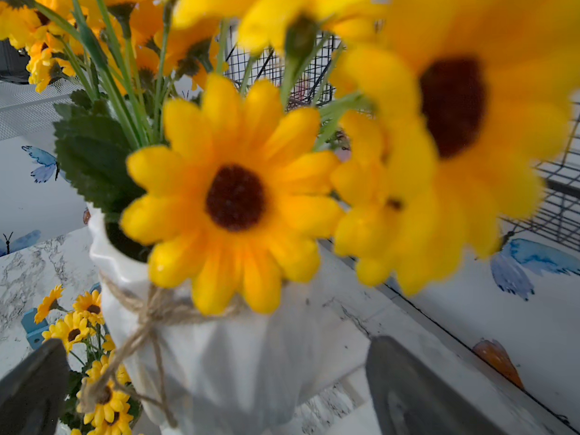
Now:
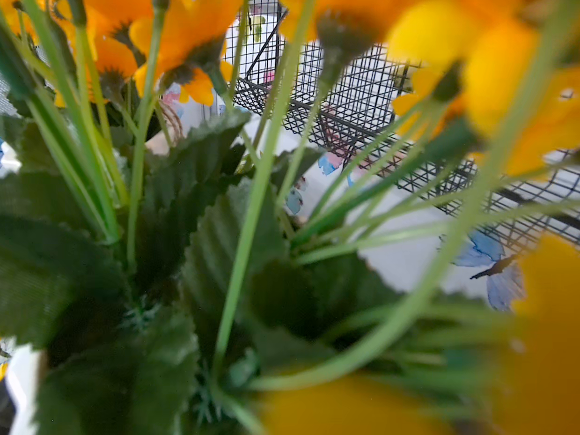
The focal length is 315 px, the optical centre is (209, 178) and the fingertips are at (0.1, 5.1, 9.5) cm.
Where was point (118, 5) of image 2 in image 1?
[149, 26]
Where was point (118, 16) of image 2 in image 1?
[148, 32]
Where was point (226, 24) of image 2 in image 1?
[211, 31]
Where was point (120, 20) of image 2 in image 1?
[149, 34]
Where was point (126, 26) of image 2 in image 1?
[152, 36]
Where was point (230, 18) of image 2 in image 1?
[213, 27]
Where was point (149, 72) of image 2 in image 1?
[164, 63]
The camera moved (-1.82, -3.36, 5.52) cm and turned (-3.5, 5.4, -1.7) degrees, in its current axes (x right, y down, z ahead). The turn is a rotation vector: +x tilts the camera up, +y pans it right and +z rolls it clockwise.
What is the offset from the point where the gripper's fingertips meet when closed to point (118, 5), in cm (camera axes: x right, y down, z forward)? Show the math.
Match in image 1: (149, 26)
Lens distortion: small, but non-square pixels can throw off triangulation
Depth ≈ 8.8 cm
Right of the camera ≈ -2.5 cm
Down from the camera ≈ -4.5 cm
From the fingertips = (right, down, depth) - fingertips = (-2.5, -4.5, 8.8) - (0.1, 5.1, 9.5) = (-2.6, -9.6, -0.7) cm
Is that point where the fingertips would close? no
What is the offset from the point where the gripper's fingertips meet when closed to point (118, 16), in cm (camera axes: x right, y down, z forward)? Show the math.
Match in image 1: (148, 32)
Lens distortion: small, but non-square pixels can throw off triangulation
Depth ≈ 9.1 cm
Right of the camera ≈ -2.6 cm
Down from the camera ≈ -4.4 cm
From the fingertips = (right, down, depth) - fingertips = (-2.6, -4.4, 9.1) - (0.1, 5.1, 9.5) = (-2.7, -9.5, -0.4) cm
Is that point where the fingertips would close? no
